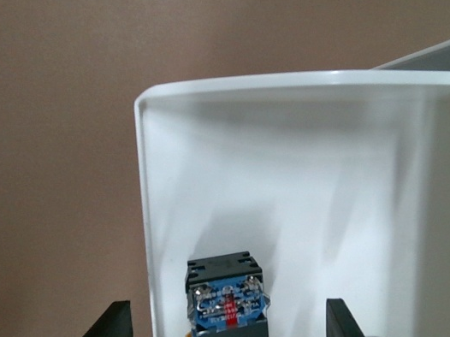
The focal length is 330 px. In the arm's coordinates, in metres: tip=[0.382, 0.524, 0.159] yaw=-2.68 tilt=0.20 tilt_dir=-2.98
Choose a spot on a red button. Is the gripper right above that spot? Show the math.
Red button: pixel (229, 314)
Spot straight below the gripper: (229, 305)
Gap right in the picture ≈ -0.003 m
Gap up in the picture ≈ 0.010 m (measured parallel to the ground, though from here the point appears below the landing spot)
Picture right, in the arm's axes = (cos(yaw), sin(yaw)) = (cos(-2.68), sin(-2.68)) = (-0.895, -0.445)
Picture up, in the arm's axes = (-sin(yaw), cos(yaw)) = (0.445, -0.895)
Move = gap right * picture right + gap up * picture up = -0.003 * (-0.895, -0.445) + 0.010 * (0.445, -0.895) = (0.007, -0.008) m
New position = tip + move = (0.382, 0.524) + (0.007, -0.008) = (0.389, 0.516) m
Distance to move = sqrt(0.007^2 + (-0.008)^2) = 0.011 m
Lined up (within 0.02 m)? 0.011 < 0.02, so yes
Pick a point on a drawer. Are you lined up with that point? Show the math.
Drawer: pixel (317, 193)
Spot straight below the gripper: (229, 305)
Gap right in the picture ≈ 0.049 m
Gap up in the picture ≈ 0.053 m
Picture right, in the arm's axes = (cos(yaw), sin(yaw)) = (cos(-2.68), sin(-2.68)) = (-0.895, -0.445)
Picture up, in the arm's axes = (-sin(yaw), cos(yaw)) = (0.445, -0.895)
Move = gap right * picture right + gap up * picture up = 0.049 * (-0.895, -0.445) + 0.053 * (0.445, -0.895) = (-0.020, -0.069) m
New position = tip + move = (0.382, 0.524) + (-0.020, -0.069) = (0.362, 0.455) m
Distance to move = sqrt((-0.020)^2 + (-0.069)^2) = 0.072 m
Lined up (within 0.02 m)? 0.072 >= 0.02, so no
